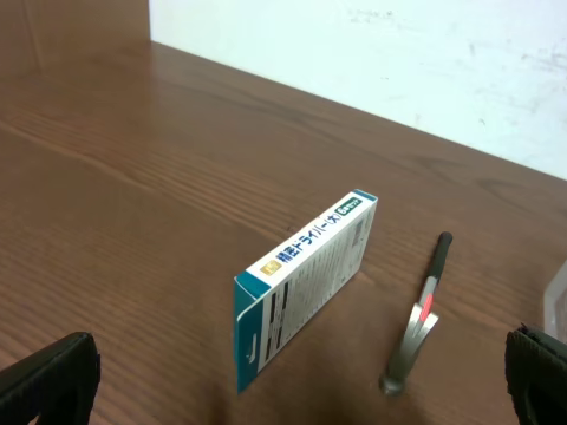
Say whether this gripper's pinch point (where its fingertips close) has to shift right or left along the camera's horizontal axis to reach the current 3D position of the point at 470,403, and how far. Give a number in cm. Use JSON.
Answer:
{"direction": "right", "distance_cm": 12.1}

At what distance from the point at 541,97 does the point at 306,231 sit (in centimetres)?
44.6

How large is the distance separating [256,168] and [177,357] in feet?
0.78

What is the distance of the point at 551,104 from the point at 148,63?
0.60 meters

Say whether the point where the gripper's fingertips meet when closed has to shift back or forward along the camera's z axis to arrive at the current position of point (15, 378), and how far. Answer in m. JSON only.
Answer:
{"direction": "back", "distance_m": 0.024}

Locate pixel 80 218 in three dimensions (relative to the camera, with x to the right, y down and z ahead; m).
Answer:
(-0.172, 0.006, 0.341)

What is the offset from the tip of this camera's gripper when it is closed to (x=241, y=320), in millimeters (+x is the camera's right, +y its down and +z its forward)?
(-28, 22, 104)

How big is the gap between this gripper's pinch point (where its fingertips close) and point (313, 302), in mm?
183

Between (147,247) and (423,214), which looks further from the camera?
(423,214)

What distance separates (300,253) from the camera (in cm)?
23.1

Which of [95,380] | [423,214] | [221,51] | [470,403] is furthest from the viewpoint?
[221,51]

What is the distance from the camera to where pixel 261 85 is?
0.63 metres

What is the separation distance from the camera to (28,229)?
0.33 meters

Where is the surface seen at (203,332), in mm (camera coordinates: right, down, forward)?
(-55, 83, 271)

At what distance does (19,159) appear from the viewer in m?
0.39

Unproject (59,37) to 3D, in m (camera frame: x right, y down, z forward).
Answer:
(-0.313, -0.247, 0.562)

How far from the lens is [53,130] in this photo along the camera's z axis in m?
0.44

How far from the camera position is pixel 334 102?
0.62 m

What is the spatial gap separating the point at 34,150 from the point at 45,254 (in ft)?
0.51

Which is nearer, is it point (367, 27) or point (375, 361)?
point (375, 361)

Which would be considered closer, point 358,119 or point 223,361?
point 223,361

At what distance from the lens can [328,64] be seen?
597mm

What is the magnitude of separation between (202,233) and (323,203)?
0.428 feet

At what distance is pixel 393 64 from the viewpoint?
1.813 ft

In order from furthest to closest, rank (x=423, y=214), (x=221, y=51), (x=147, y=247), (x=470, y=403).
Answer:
(x=221, y=51) → (x=423, y=214) → (x=147, y=247) → (x=470, y=403)

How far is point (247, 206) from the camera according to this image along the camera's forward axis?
38.5 centimetres

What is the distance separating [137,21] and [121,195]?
1.451 feet
